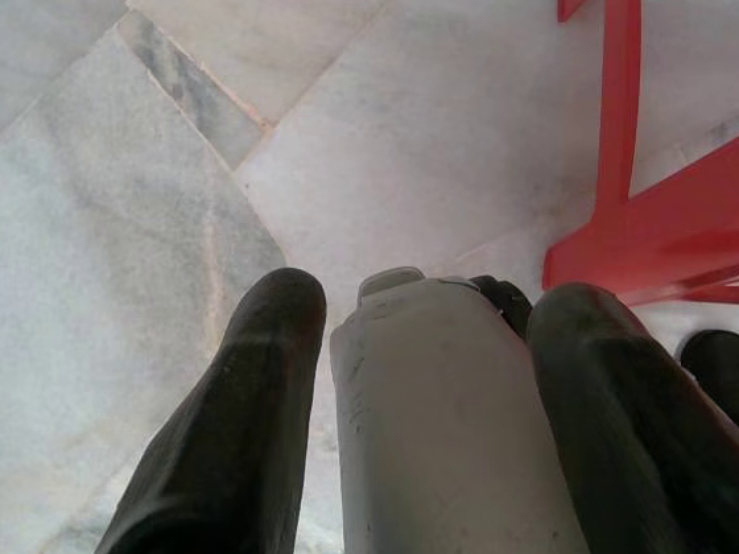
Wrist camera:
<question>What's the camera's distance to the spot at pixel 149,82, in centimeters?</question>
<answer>Roughly 56.4 cm.</answer>
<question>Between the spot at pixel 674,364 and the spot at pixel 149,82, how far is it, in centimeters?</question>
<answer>Roughly 60.4 cm.</answer>
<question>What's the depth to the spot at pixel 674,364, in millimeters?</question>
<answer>Roughly 69 mm.</answer>
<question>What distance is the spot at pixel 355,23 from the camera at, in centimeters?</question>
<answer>Roughly 54.1 cm.</answer>
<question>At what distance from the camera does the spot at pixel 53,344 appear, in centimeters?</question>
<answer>Roughly 56.3 cm.</answer>
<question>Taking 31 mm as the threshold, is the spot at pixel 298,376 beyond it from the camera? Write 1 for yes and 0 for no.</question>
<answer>1</answer>
